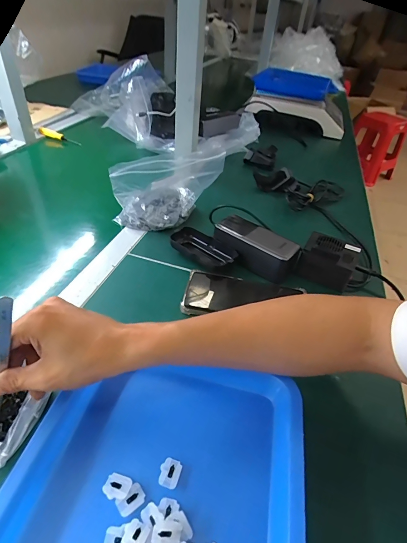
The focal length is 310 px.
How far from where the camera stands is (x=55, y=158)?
0.90 meters

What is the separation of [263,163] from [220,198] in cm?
24.1

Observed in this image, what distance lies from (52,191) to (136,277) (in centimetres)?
65.1

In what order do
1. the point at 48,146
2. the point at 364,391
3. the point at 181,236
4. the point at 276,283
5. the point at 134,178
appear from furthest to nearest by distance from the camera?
the point at 48,146 → the point at 181,236 → the point at 276,283 → the point at 134,178 → the point at 364,391

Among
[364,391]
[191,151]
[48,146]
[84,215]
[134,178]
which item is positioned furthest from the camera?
[84,215]

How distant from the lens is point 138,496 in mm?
254

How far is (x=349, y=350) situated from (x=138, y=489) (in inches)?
8.42

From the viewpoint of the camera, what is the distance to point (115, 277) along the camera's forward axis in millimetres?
455

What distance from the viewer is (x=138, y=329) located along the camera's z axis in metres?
0.27

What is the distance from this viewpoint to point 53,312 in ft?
0.81

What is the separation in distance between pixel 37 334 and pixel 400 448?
0.34 metres

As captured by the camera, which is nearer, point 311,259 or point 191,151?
point 311,259

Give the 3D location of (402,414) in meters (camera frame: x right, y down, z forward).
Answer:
(0.204, 0.147, 0.323)

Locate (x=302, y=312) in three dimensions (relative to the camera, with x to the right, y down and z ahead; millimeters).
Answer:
(89, 37, 283)

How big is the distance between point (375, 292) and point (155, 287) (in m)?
0.33

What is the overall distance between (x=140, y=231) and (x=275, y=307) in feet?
1.10

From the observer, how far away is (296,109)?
123.6cm

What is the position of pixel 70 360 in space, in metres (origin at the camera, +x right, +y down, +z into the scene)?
(-0.103, 0.069, 0.242)

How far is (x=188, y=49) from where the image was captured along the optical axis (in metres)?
0.57

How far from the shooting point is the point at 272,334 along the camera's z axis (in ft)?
0.90

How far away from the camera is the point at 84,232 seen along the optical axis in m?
1.03

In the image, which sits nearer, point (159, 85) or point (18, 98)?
point (18, 98)

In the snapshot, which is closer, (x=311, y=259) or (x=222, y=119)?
(x=311, y=259)
